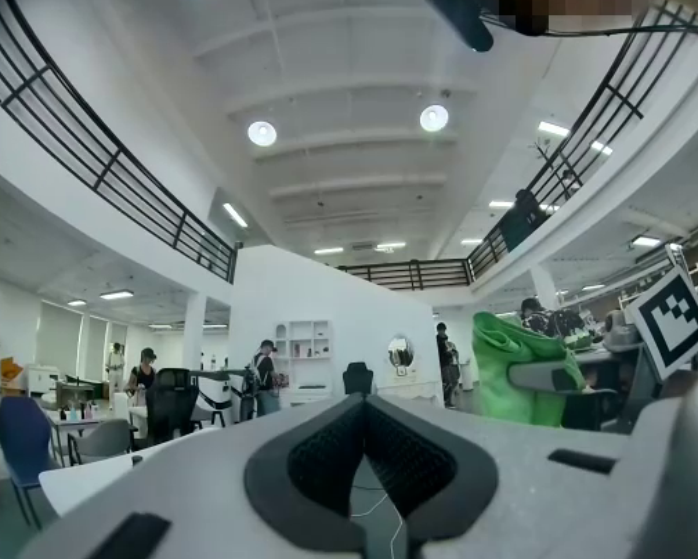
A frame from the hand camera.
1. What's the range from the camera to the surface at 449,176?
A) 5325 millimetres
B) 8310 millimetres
A
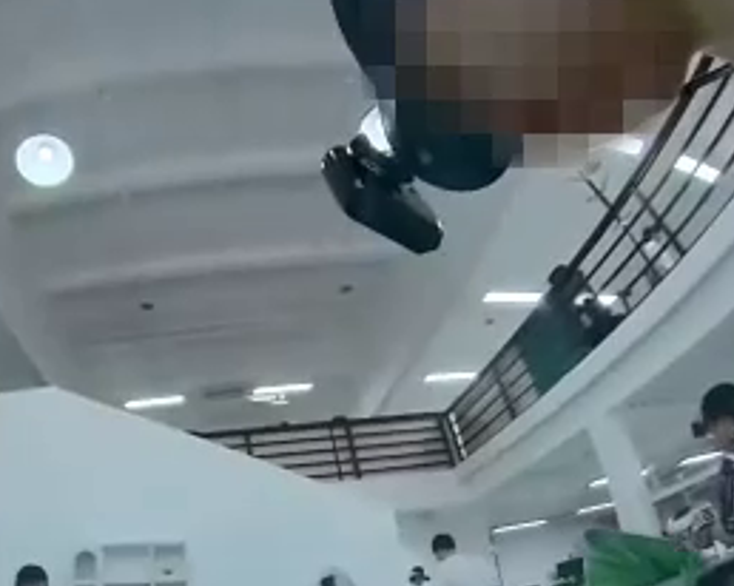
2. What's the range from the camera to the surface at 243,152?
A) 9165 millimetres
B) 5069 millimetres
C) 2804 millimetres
B
